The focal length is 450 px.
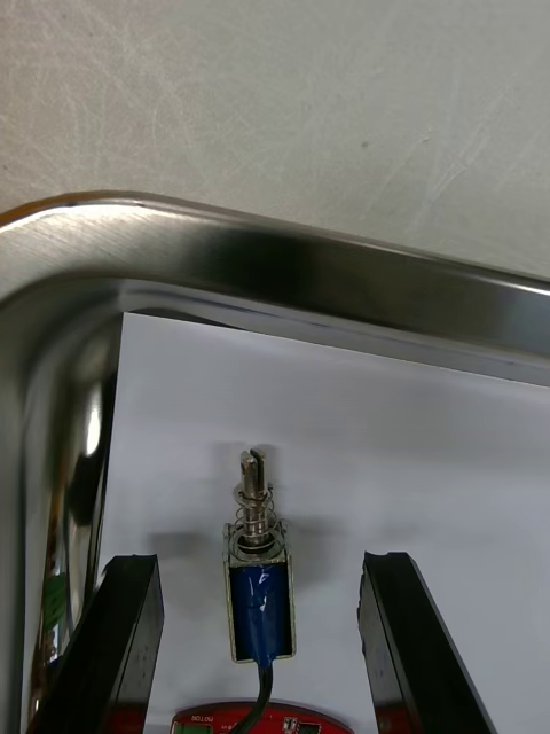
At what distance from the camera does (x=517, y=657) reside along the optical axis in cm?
13.0

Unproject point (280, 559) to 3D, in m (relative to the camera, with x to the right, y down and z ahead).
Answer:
(0.004, 0.045, 0.100)

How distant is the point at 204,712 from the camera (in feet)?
0.414

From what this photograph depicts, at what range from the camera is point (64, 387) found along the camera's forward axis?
3.52 inches

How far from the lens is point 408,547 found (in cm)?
11.6

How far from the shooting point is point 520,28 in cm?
8.4

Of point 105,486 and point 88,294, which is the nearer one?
point 88,294

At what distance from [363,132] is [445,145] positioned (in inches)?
0.66

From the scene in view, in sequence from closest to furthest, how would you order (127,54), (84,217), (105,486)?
(84,217)
(127,54)
(105,486)

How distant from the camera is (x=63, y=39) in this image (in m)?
0.080

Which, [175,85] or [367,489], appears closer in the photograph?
[175,85]

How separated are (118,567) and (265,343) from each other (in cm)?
5.7

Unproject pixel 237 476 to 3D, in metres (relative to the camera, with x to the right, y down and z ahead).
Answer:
(-0.006, 0.028, 0.106)

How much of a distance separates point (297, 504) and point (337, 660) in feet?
0.178

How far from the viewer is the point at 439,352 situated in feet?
0.309

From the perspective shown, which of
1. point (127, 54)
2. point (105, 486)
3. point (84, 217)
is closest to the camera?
point (84, 217)

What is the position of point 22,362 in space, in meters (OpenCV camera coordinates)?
(-0.042, 0.001, 0.078)

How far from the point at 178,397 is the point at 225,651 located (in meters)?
0.076

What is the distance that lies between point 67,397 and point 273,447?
0.046m

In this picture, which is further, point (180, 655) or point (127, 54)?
point (180, 655)

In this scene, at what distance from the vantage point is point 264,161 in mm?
88

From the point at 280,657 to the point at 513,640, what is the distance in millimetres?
73

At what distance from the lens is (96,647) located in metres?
0.076
